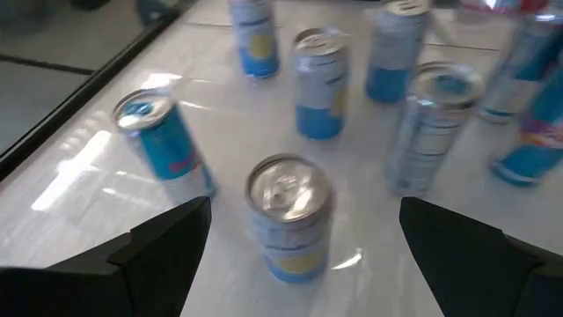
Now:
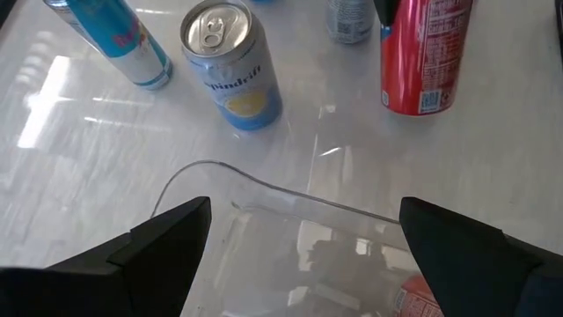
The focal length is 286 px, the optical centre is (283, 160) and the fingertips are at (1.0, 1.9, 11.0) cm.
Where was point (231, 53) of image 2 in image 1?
[300, 221]
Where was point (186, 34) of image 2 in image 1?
[252, 185]
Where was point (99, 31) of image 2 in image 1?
[160, 157]
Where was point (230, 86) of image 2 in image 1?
[287, 249]
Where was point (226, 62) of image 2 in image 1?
[291, 229]
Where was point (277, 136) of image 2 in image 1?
[320, 293]
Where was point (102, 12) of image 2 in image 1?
[167, 143]
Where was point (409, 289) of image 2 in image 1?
out of view
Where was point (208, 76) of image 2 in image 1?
[267, 237]
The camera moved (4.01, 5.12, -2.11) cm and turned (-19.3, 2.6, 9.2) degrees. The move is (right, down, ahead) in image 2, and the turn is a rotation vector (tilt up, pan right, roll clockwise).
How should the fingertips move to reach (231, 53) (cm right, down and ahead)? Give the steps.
In image 1: (300, 221)
Lens distortion: small
Corrected for the turn = (300, 221) rotated by (19.3, -2.6, -9.2) degrees = (288, 122)
Shift in y = 122 - 53 = 69 px
Pixels from centre = 122 - 160 = -38 px
Depth = (focal length * move down - pixels from centre * move ahead) / shift = (286 * 5.12 - (-38) * (-2.11)) / 69 = (1464.32 - 80.18) / 69 = 1384.14 / 69 = 20.1 cm
Right of the camera = (x - centre x) * depth / focal length = (231 - 283) * 20.1 / 286 = -3.7 cm
Down from the camera = (y - centre y) * depth / focal length = (53 - 160) * 20.1 / 286 = -7.5 cm
Offset = (right, down, depth) - fingertips = (-3.7, -7.5, 20.1) - (1.0, 1.9, 11.0) = (-4.7, -9.4, 9.1) cm
Is that point where the fingertips would close? no
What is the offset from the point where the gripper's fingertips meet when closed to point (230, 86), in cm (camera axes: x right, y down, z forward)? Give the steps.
In image 1: (287, 249)
Lens distortion: small
Corrected for the turn = (287, 249) rotated by (19.3, -2.6, -9.2) degrees = (280, 150)
Shift in y = 150 - 86 = 64 px
Pixels from centre = 150 - 160 = -10 px
Depth = (focal length * move down - pixels from centre * move ahead) / shift = (286 * 5.12 - (-10) * (-2.11)) / 64 = (1464.32 - 21.1) / 64 = 1443.22 / 64 = 22.6 cm
Right of the camera = (x - centre x) * depth / focal length = (230 - 283) * 22.6 / 286 = -4.2 cm
Down from the camera = (y - centre y) * depth / focal length = (86 - 160) * 22.6 / 286 = -5.8 cm
Offset = (right, down, depth) - fingertips = (-4.2, -5.8, 22.6) - (1.0, 1.9, 11.0) = (-5.2, -7.7, 11.6) cm
Is that point where the fingertips would close? no
